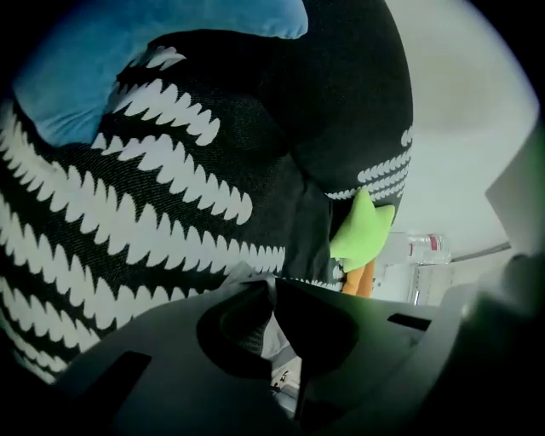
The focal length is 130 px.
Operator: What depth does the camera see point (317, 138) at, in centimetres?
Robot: Approximately 24.3 centimetres.
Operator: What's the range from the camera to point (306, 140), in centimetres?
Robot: Close to 25.2 centimetres.
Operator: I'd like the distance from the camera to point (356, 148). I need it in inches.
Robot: Depth: 9.9 inches.
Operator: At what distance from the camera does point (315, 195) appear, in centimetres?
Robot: Estimated at 33.8 centimetres.
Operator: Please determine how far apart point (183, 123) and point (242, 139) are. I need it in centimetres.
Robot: The distance is about 7.9 centimetres.
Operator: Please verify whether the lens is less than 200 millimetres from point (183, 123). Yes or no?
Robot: Yes
